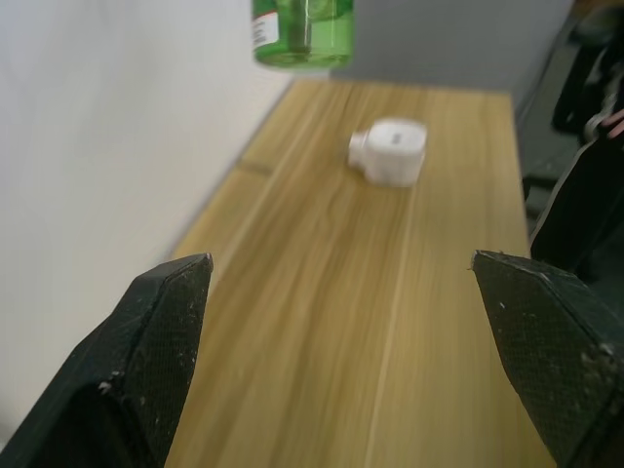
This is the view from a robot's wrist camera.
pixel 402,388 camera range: 24.0 cm.
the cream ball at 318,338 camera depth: Not in the image.
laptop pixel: Laptop not found.
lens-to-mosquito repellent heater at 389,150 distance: 37.8 cm.
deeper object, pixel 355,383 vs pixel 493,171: Pixel 493,171.
